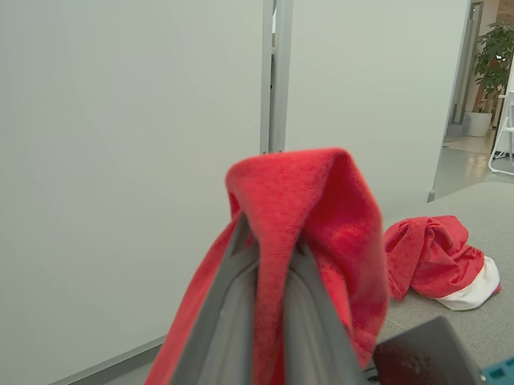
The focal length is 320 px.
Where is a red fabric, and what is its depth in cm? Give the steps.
Location: (434, 263)
Edges: (431, 217), (437, 298)
Apparent size = sqrt((437 - 431)^2 + (298 - 217)^2) = 81 px
Actual size ≈ 12.4 cm
Depth = focal length * actual size / apparent size = 320 * 12.4 / 81 = 49.0 cm
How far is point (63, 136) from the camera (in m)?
0.555
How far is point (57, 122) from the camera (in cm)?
54.1
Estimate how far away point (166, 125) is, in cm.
67.0
